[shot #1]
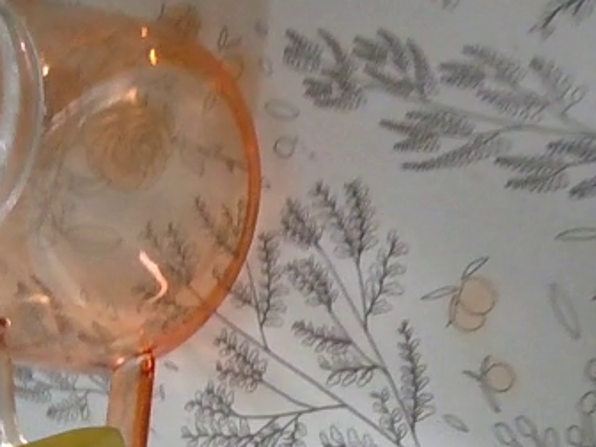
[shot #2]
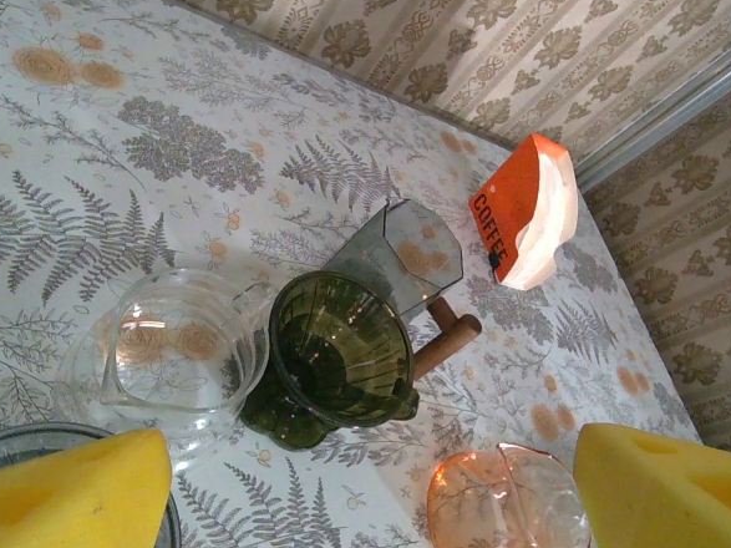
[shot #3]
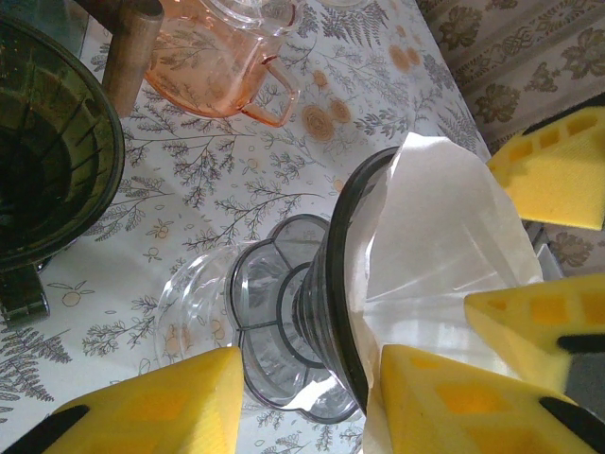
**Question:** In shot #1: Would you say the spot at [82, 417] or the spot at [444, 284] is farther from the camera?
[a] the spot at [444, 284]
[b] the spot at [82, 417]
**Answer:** b

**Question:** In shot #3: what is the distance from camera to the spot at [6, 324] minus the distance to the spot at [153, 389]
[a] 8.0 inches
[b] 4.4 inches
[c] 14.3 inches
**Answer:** b

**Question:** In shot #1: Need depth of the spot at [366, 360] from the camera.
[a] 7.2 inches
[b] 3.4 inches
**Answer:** a

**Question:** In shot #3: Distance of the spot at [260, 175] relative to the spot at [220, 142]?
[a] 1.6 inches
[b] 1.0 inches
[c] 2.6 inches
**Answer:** a

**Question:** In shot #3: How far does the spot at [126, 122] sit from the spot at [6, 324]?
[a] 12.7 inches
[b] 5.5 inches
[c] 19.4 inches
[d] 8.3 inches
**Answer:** b

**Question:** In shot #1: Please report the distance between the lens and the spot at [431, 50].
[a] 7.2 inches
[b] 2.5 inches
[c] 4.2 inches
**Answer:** a

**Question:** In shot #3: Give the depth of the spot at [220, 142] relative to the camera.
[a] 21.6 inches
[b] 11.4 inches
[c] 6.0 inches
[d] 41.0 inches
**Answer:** b

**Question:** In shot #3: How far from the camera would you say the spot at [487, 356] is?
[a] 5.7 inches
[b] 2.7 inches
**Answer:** a

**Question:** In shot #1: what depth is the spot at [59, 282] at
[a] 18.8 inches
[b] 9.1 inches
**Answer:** b

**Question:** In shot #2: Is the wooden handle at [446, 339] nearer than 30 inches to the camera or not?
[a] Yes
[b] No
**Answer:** a

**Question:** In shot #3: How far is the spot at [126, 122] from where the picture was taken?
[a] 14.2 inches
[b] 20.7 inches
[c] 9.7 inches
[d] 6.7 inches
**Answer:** c

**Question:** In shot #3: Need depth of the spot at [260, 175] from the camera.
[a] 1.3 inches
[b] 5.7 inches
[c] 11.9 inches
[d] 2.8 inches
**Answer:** c

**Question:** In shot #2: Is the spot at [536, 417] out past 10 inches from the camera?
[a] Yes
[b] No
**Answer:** a

